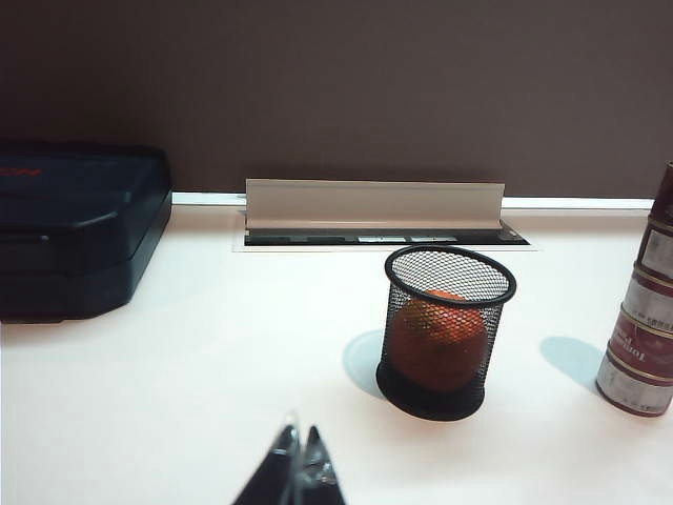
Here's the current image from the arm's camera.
Question: What depth does the camera see the point at [40, 178] at? Round it. Don't use digits.
Answer: Forty-eight centimetres

Question: How far into the scene is the point at [389, 340], counting from the camera? Round it. Don't use digits.
Answer: Thirty-five centimetres

Question: Looking at this photo, is the point at [592, 214] or the point at [484, 80] farther from where the picture was taken?
Answer: The point at [592, 214]

